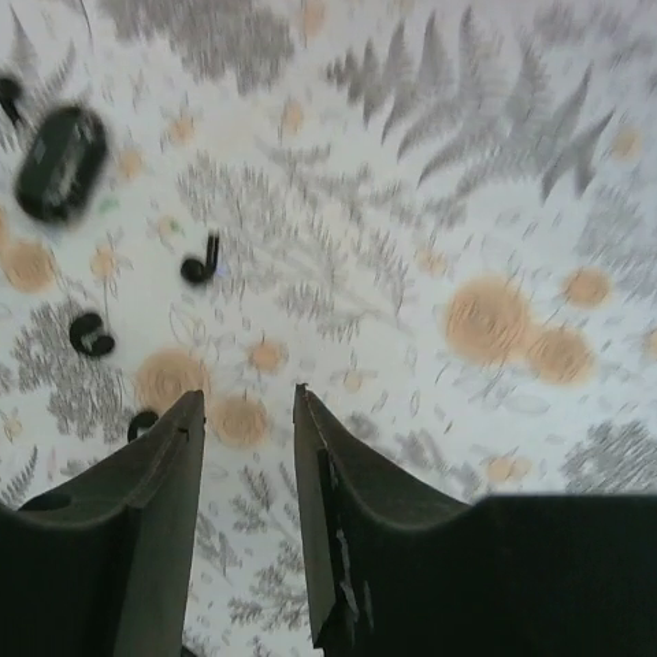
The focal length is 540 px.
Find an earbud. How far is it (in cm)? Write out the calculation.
Position in the image: (91, 341)
Opposite edges: (78, 318), (101, 356)
Span in the image = √((101 − 78)² + (356 − 318)²) = 44 px
Actual span ≈ 2.4 cm
Distance = focal length × actual span / span in the image = 540 × 2.4 / 44 = 29.5 cm
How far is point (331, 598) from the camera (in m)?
0.073
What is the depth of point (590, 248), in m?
0.284
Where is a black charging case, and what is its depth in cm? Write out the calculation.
Position in the image: (56, 178)
Opposite edges: (40, 219), (86, 108)
Span in the image = √((86 − 40)² + (219 − 108)²) = 120 px
Actual span ≈ 6.3 cm
Distance = focal length × actual span / span in the image = 540 × 6.3 / 120 = 28.4 cm
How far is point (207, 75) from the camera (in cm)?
30.2
